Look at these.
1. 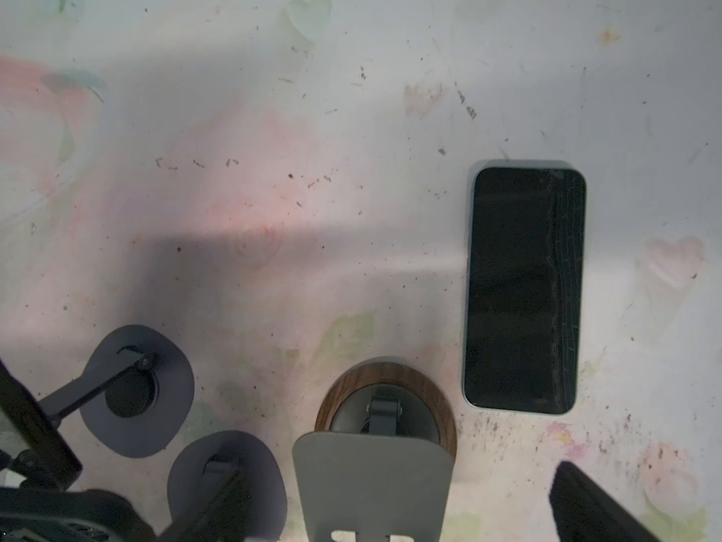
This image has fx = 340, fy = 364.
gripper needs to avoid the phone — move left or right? left
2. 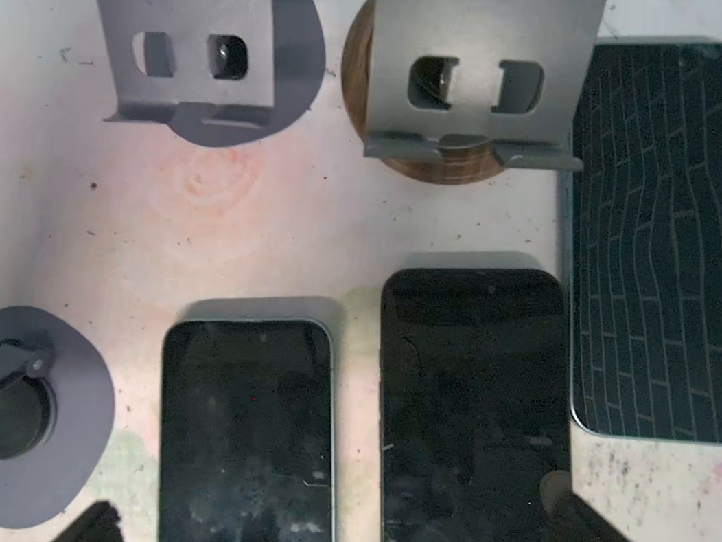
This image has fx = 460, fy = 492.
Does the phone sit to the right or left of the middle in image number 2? left
